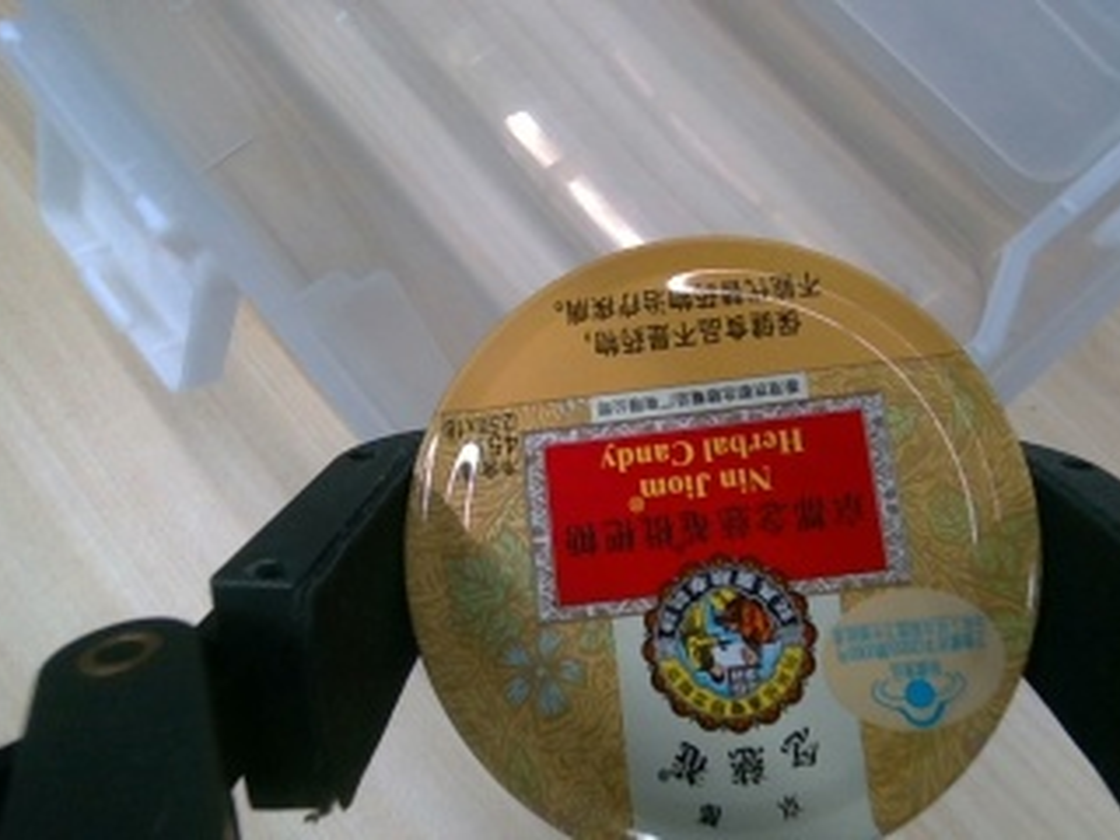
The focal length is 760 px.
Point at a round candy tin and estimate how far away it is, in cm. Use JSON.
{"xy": [726, 516], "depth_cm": 7.7}
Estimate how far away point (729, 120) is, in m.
0.271
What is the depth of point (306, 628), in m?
0.063
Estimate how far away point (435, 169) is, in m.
0.262
